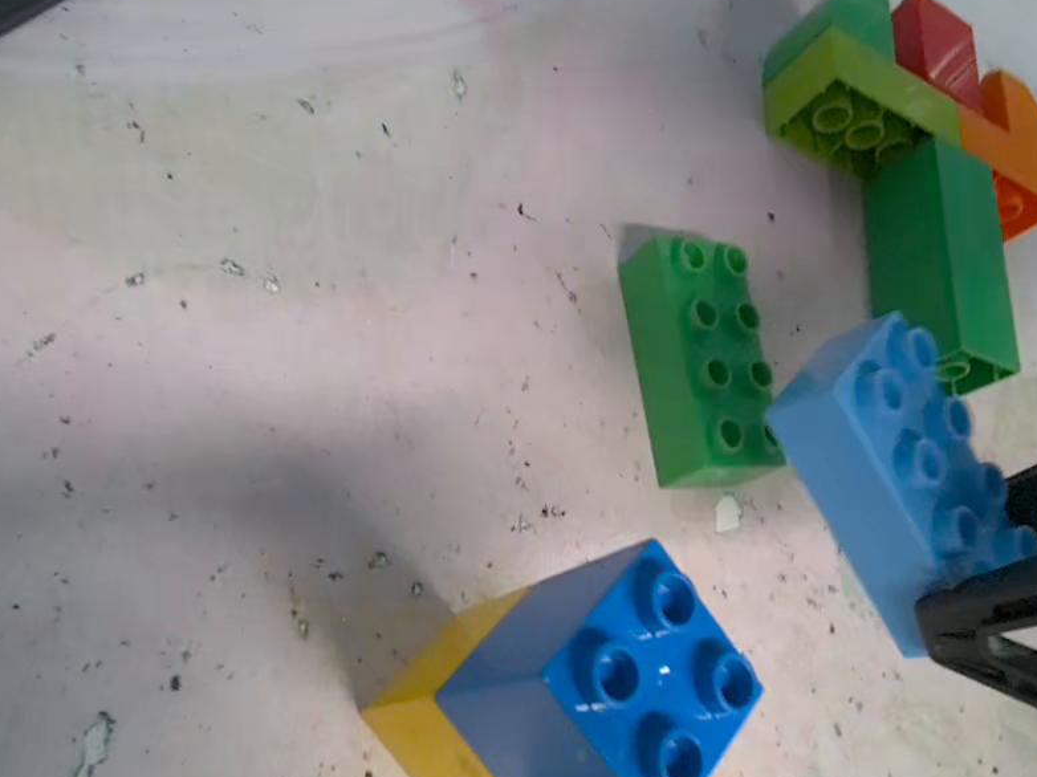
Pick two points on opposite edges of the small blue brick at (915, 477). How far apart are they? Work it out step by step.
True size ≈ 3.4 cm
Endpoints: (827, 524), (969, 449)
Size in pixels = √((969 - 827)² + (524 - 449)²) = 161 px
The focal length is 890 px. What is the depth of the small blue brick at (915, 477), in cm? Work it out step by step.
Distance = focal length · true size / size in pixels = 890 · 3.4 / 161 = 18.8 cm
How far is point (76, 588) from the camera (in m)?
0.17
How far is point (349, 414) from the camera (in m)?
0.21
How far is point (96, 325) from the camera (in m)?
0.18
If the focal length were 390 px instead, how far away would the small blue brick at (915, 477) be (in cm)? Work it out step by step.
Distance = focal length · true size / size in pixels = 390 · 3.4 / 161 = 8.2 cm
